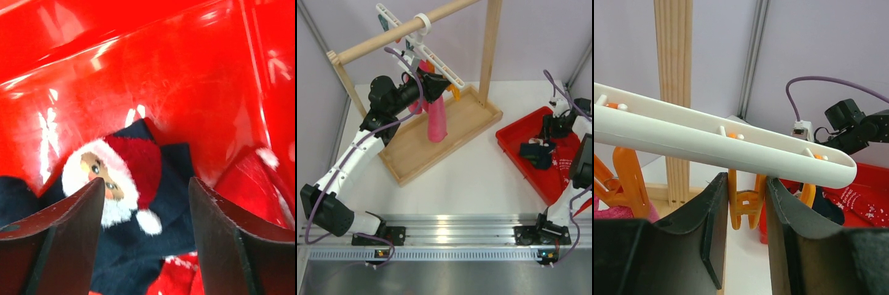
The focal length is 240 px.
Find the real distance, not the image one, between the sock at (x=140, y=215) and pixel (x=107, y=94). (Unit: inches) -> 3.6 inches.
Depth of the sock at (x=140, y=215) from the viewer in inches? -> 6.5 inches.
How distant is pixel (x=233, y=188) from pixel (x=72, y=285) in inches? -> 4.9 inches.
Compare the depth of pixel (x=107, y=94) and pixel (x=211, y=229); which is closer to the camera? -> Pixel (x=211, y=229).
Depth check: which is nearer the camera, pixel (x=72, y=285) or pixel (x=271, y=57)? -> Pixel (x=72, y=285).
Pixel (x=218, y=203) — depth in inches? -> 3.9 inches.
Between pixel (x=64, y=211) and pixel (x=233, y=188), which is at greater depth? -> Pixel (x=233, y=188).
Give an estimate of the distance between pixel (x=64, y=211) and pixel (x=211, y=229). (Unit: inches) -> 2.3 inches.
